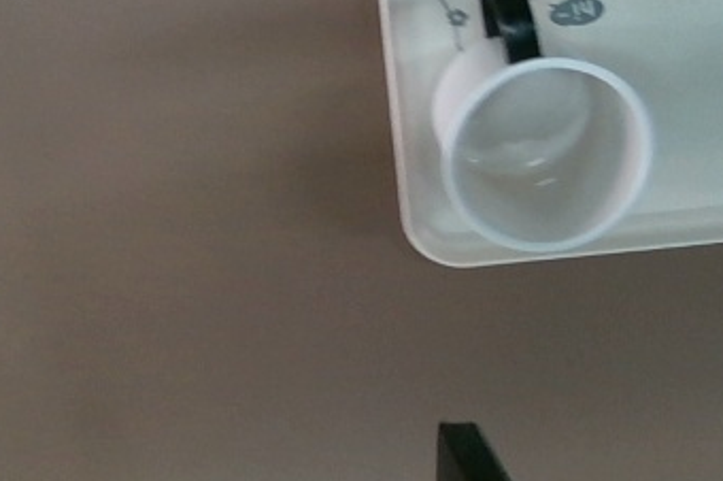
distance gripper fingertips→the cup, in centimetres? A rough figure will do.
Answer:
35cm
